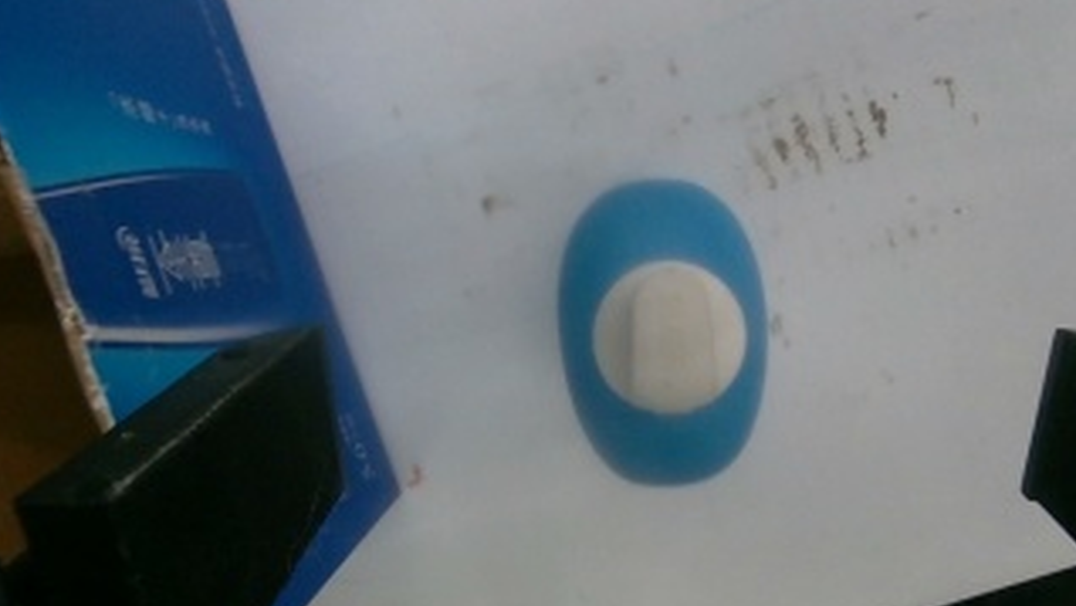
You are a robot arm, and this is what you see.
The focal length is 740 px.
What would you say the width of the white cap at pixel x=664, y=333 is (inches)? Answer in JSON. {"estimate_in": 1.2}
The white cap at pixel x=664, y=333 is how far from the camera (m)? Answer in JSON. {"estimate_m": 0.147}
